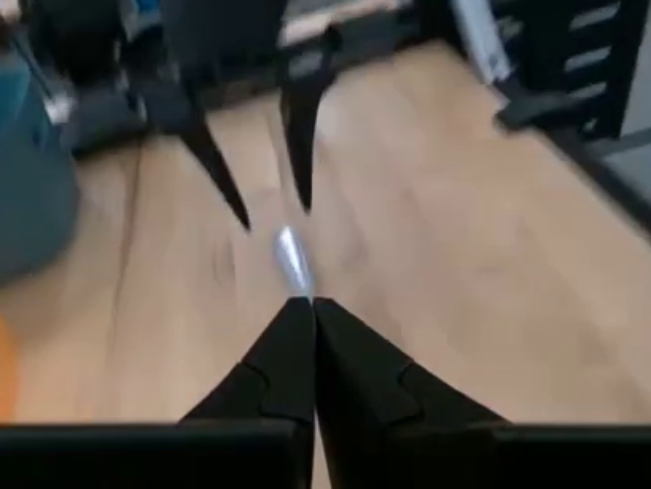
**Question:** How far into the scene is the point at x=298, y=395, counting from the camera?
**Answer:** 66mm.

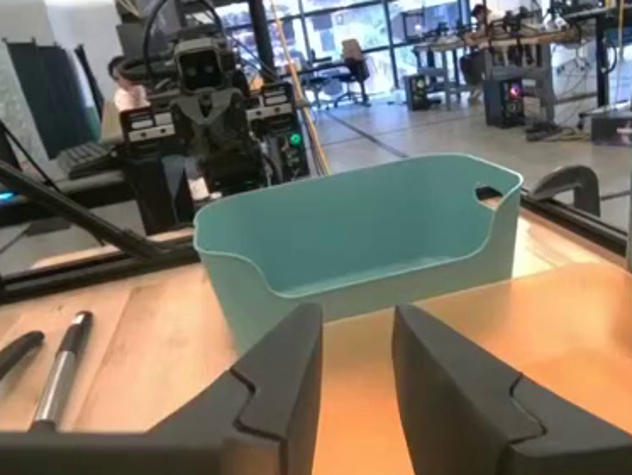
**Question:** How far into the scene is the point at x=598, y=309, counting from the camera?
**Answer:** 405mm.

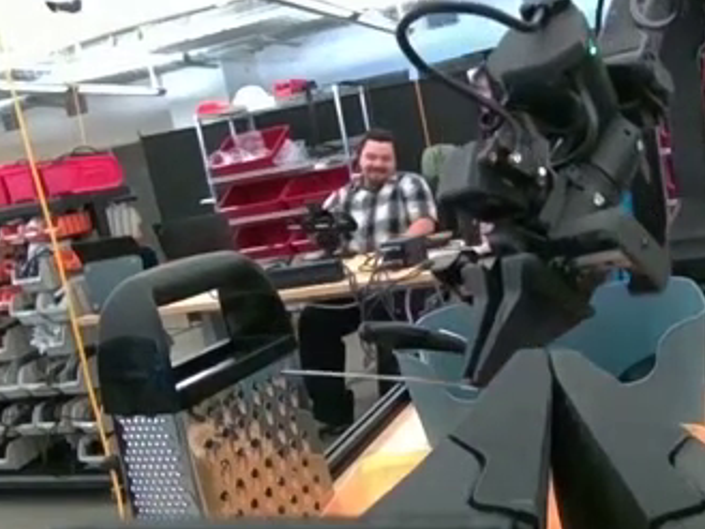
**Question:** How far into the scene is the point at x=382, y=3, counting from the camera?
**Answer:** 4911mm.

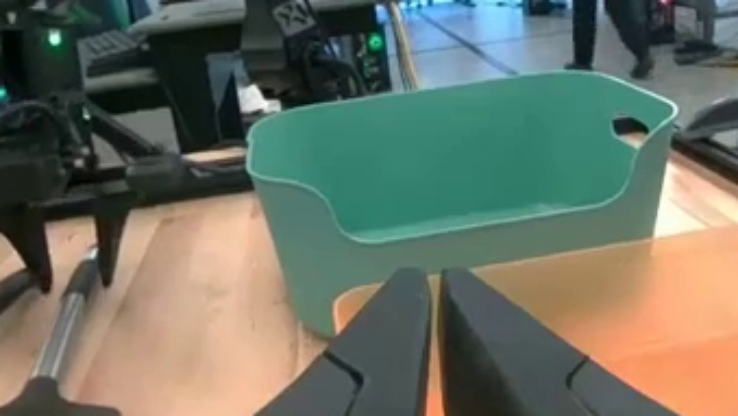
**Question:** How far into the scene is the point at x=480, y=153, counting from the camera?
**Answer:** 595mm.

